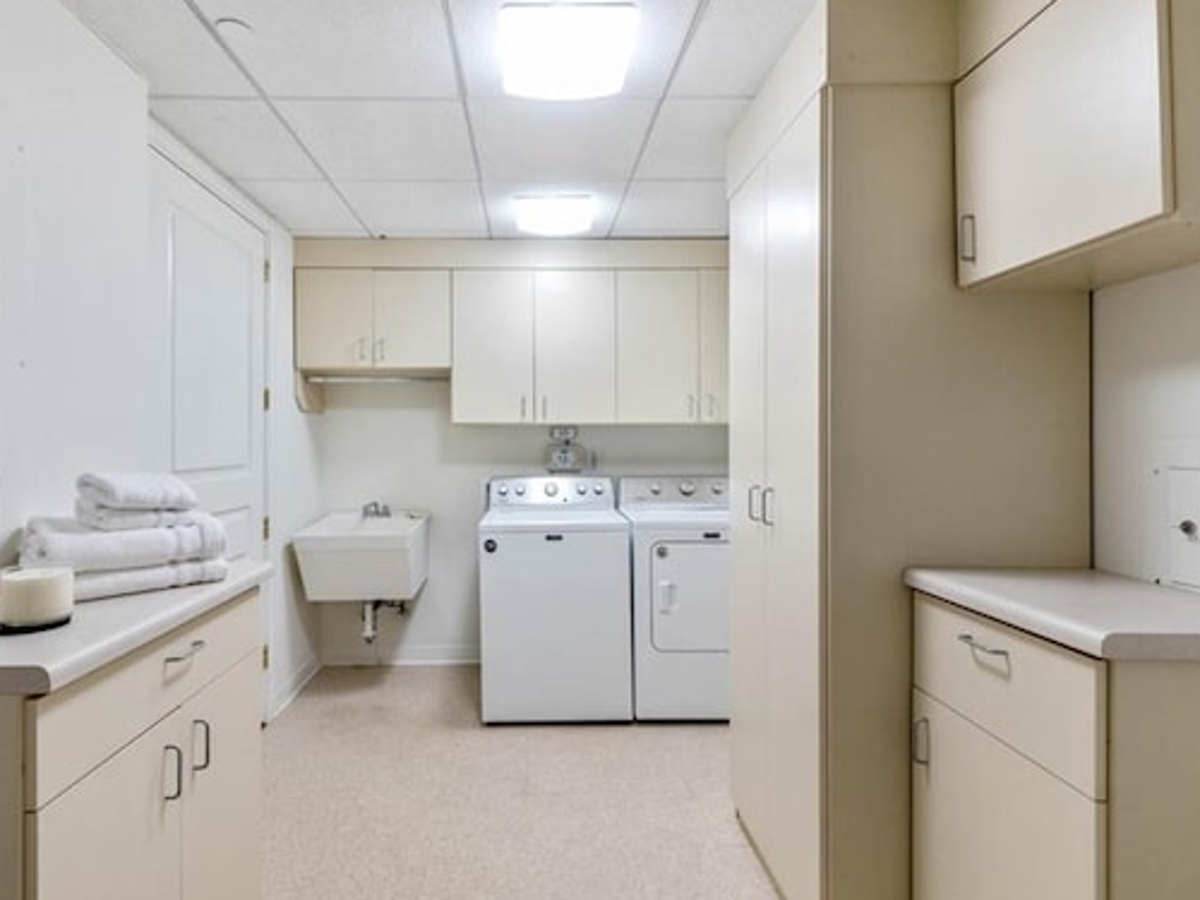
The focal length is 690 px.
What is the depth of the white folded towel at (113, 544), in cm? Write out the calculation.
Opposite edges: (21, 549), (226, 539)
True size ≈ 39.1 cm
Apparent size = √((226 - 21)² + (549 - 539)²) = 205 px
Depth = focal length × true size / apparent size = 690 × 39.1 / 205 = 131.6 cm
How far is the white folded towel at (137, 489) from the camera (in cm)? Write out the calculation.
Opposite edges: (78, 491), (195, 491)
True size ≈ 23.0 cm
Apparent size = 195 - 78 = 117 px
Depth = focal length × true size / apparent size = 690 × 23.0 / 117 = 135.6 cm
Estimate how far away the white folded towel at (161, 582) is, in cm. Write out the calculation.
Opposite edges: (74, 588), (230, 570)
True size ≈ 30.4 cm
Apparent size = √((230 - 74)² + (588 - 570)²) = 157 px
Depth = focal length × true size / apparent size = 690 × 30.4 / 157 = 133.6 cm
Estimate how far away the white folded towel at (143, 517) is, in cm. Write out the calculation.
Opposite edges: (73, 513), (194, 522)
True size ≈ 23.7 cm
Apparent size = √((194 - 73)² + (522 - 513)²) = 121 px
Depth = focal length × true size / apparent size = 690 × 23.7 / 121 = 135.1 cm
